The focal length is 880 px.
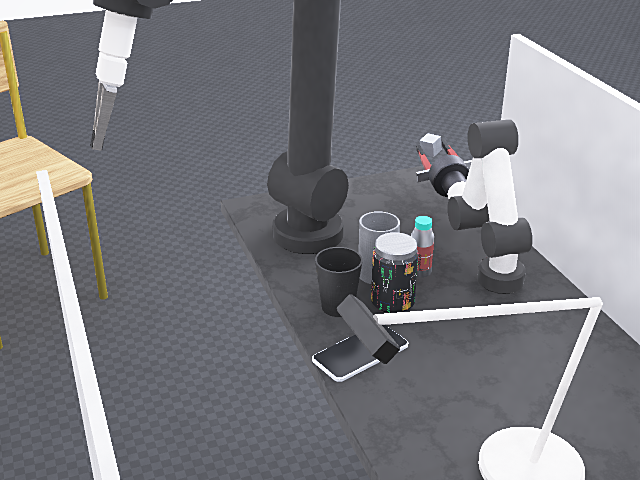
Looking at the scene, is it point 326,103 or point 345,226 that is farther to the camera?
point 345,226

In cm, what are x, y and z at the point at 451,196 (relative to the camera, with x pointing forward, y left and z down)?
(168.7, -25.3, -8.4)

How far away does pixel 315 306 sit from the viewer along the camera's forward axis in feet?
5.071

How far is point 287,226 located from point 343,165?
207.9 centimetres

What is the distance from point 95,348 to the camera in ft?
8.858

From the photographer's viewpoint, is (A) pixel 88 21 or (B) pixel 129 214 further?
(A) pixel 88 21

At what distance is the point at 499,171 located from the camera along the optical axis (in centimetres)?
153.9

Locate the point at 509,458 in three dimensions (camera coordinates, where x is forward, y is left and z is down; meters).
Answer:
(1.214, -0.263, 0.303)

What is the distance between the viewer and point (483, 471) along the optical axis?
1199 millimetres

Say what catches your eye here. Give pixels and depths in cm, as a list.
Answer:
- phone [350,356]: 141.6 cm
- jar [394,272]: 147.7 cm

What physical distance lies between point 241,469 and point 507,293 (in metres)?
1.017

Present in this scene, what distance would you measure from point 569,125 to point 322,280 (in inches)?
26.23

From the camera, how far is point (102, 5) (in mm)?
1193

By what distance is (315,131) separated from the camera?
5.218 ft

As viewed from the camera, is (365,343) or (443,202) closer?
(365,343)

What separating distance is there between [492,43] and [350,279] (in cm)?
394.1

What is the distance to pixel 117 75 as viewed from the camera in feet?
4.032

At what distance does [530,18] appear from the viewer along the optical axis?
18.045ft
